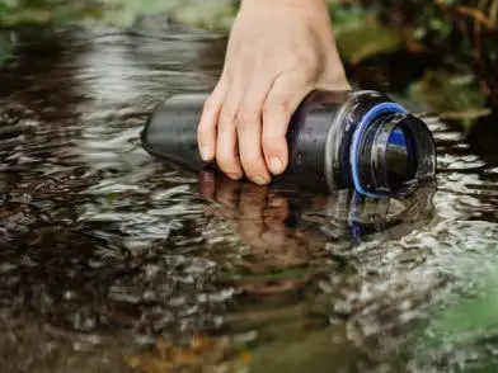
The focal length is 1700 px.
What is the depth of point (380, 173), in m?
1.194
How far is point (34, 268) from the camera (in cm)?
109.7
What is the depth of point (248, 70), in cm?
122.6
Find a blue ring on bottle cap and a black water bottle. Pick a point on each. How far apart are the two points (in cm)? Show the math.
Blue ring on bottle cap: at (360, 138), depth: about 118.3 cm
Black water bottle: at (318, 141), depth: about 119.1 cm
Gap in the image plane: about 3.0 cm
Depth gap = 119.1 - 118.3 = 0.8 cm
Total distance = sqrt(gap in the image plane^2 + depth gap^2) = sqrt(3.0^2 + 0.8^2) = 3.1 cm
